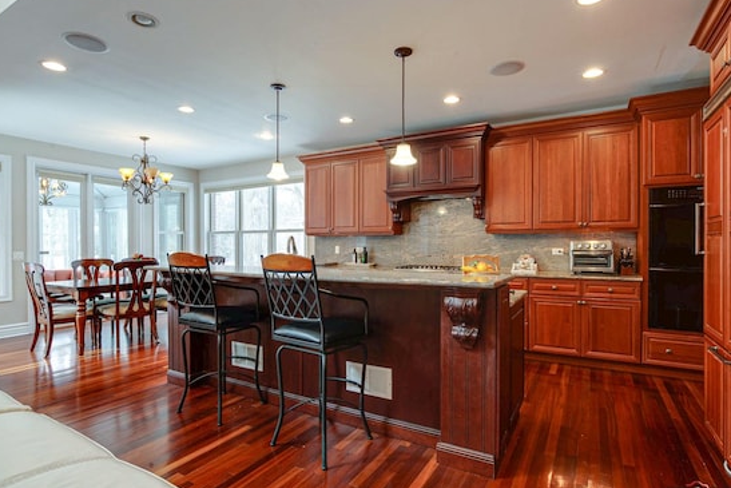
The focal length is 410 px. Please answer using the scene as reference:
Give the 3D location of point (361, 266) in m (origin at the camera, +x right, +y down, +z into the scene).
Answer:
(-0.05, 0.30, 5.39)

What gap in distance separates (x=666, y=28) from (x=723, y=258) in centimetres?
154

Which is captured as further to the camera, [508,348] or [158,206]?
[158,206]

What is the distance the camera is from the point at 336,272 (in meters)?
2.74

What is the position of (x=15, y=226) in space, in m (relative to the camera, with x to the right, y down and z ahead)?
(-4.47, -0.22, 5.22)

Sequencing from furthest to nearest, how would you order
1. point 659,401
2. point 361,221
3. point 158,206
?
1. point 158,206
2. point 361,221
3. point 659,401

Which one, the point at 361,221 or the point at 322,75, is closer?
the point at 322,75

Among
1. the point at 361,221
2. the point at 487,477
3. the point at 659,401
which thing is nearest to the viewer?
the point at 487,477

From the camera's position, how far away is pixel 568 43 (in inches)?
111

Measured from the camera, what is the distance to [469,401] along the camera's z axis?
2130mm

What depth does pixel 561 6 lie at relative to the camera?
7.78ft

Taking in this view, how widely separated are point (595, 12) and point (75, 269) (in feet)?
17.1

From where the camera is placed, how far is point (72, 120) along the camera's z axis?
4607 mm

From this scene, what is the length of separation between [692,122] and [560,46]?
155cm

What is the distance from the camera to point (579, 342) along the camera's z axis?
387 cm

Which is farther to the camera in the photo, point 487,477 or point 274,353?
point 274,353

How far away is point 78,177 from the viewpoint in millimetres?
5975

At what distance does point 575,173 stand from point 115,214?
659 cm

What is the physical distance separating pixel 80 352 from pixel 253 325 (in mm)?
2654

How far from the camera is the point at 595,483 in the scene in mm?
2014

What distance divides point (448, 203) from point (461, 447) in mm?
3280

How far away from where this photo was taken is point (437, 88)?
11.9ft

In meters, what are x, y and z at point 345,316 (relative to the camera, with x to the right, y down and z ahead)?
(-0.13, 0.47, 2.65)
